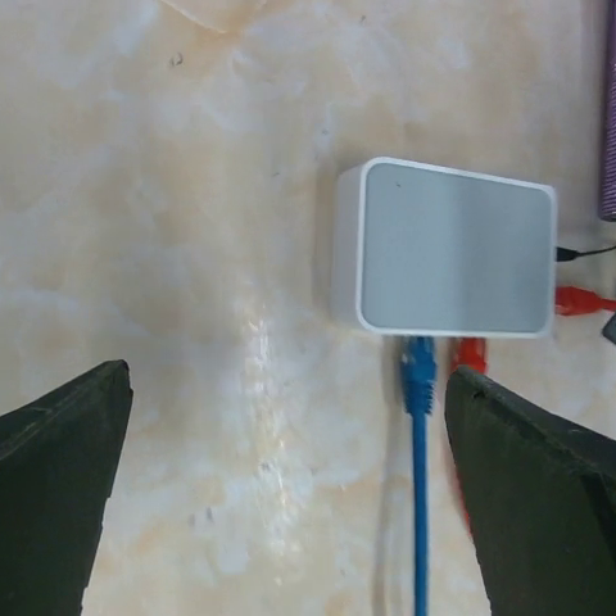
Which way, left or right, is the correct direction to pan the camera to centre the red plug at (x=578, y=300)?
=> right
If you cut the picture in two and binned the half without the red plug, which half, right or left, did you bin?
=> left
